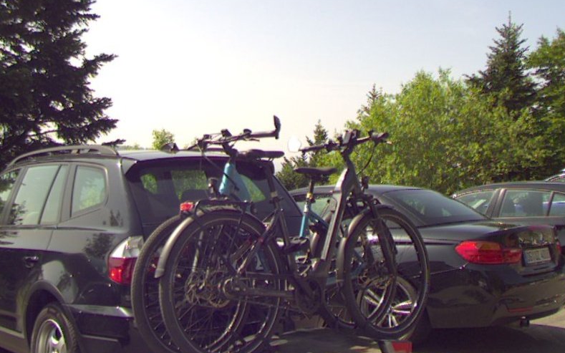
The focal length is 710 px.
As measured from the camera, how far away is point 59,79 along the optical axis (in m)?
11.3

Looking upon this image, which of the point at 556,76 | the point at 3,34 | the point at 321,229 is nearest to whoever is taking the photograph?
the point at 321,229

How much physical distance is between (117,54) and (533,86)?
79.7ft

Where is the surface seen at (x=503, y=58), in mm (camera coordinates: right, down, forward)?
(9131, -4788, 31035)

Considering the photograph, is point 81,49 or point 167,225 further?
point 81,49

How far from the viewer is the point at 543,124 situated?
102 feet

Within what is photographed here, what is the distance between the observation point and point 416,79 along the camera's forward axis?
3082 cm

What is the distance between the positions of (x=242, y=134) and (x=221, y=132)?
226mm

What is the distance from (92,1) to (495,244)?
9615mm

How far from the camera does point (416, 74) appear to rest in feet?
101

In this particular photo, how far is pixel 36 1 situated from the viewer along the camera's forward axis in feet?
37.6

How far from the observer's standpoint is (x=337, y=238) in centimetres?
431

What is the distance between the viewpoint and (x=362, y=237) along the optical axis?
14.0ft

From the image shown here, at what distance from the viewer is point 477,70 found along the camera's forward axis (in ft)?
106

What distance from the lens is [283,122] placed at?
3609 millimetres

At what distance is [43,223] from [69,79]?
9109 millimetres

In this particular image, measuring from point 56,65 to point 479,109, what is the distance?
19.5m

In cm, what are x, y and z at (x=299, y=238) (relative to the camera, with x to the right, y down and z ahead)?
(9, 38, 451)

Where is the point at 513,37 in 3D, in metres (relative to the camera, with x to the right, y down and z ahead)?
(9.77, -5.74, 31.72)

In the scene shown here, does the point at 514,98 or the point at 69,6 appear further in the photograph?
the point at 514,98

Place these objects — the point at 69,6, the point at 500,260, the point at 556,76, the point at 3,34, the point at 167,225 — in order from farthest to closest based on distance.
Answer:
1. the point at 556,76
2. the point at 69,6
3. the point at 3,34
4. the point at 500,260
5. the point at 167,225

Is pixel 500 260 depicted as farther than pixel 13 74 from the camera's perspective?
No

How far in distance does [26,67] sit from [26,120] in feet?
3.31
